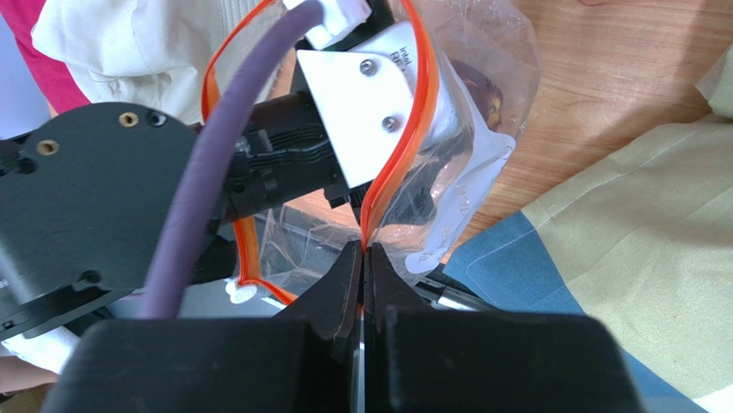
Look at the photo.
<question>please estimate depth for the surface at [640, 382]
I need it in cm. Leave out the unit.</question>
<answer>21.9</answer>
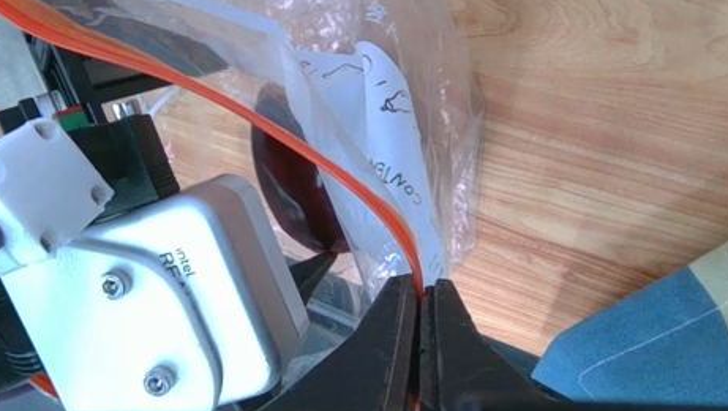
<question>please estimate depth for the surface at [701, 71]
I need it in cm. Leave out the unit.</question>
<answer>25.8</answer>
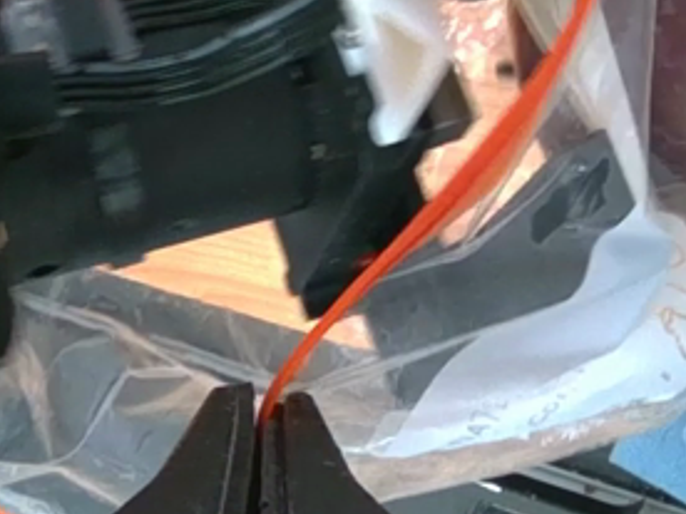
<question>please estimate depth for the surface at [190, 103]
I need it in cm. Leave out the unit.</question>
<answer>16.7</answer>
